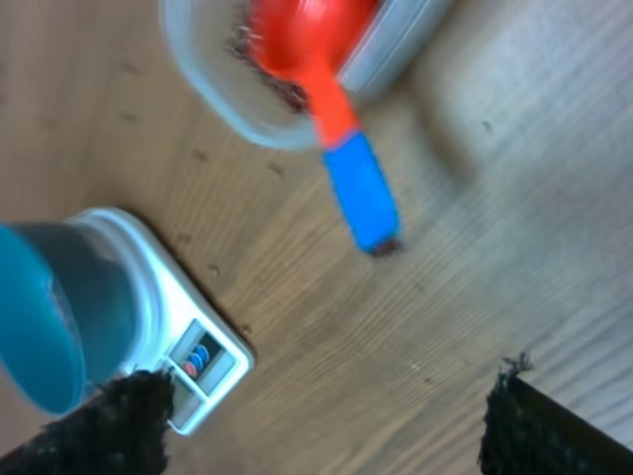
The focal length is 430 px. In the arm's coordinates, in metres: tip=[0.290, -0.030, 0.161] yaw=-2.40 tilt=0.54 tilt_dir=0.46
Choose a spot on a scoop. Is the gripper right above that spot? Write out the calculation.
Scoop: pixel (305, 31)
Spot straight below the gripper: (489, 225)
Error right in the picture ≈ -0.091 m
Error up in the picture ≈ 0.100 m
Picture right, in the arm's axes = (cos(yaw), sin(yaw)) = (cos(-2.40), sin(-2.40)) = (-0.737, -0.675)
Picture up, in the arm's axes = (-sin(yaw), cos(yaw)) = (0.675, -0.737)
Move = error right · picture right + error up · picture up = -0.091 · (-0.737, -0.675) + 0.100 · (0.675, -0.737) = (0.135, -0.012) m
New position = tip + move = (0.290, -0.030) + (0.135, -0.012) = (0.425, -0.042) m
Length of the move = √(0.135² + (-0.012)²) = 0.136 m
Lined up (within 0.02 m)? 0.136 ≥ 0.02, so no
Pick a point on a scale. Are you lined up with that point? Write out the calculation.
Scale: pixel (187, 344)
Spot straight below the gripper: (489, 225)
Error right in the picture ≈ -0.231 m
Error up in the picture ≈ -0.133 m
Picture right, in the arm's axes = (cos(yaw), sin(yaw)) = (cos(-2.40), sin(-2.40)) = (-0.737, -0.675)
Picture up, in the arm's axes = (-sin(yaw), cos(yaw)) = (0.675, -0.737)
Move = error right · picture right + error up · picture up = -0.231 · (-0.737, -0.675) + (-0.133) · (0.675, -0.737) = (0.080, 0.254) m
New position = tip + move = (0.290, -0.030) + (0.080, 0.254) = (0.370, 0.224) m
Length of the move = √(0.080² + 0.254²) = 0.266 m
Lined up (within 0.02 m)? 0.266 ≥ 0.02, so no
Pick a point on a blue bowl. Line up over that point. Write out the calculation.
Blue bowl: pixel (81, 332)
Spot straight below the gripper: (489, 225)
Error right in the picture ≈ -0.253 m
Error up in the picture ≈ -0.092 m
Picture right, in the arm's axes = (cos(yaw), sin(yaw)) = (cos(-2.40), sin(-2.40)) = (-0.737, -0.675)
Picture up, in the arm's axes = (-sin(yaw), cos(yaw)) = (0.675, -0.737)
Move = error right · picture right + error up · picture up = -0.253 · (-0.737, -0.675) + (-0.092) · (0.675, -0.737) = (0.124, 0.239) m
New position = tip + move = (0.290, -0.030) + (0.124, 0.239) = (0.414, 0.209) m
Length of the move = √(0.124² + 0.239²) = 0.269 m
Lined up already (within 0.02 m)? 0.269 ≥ 0.02, so no
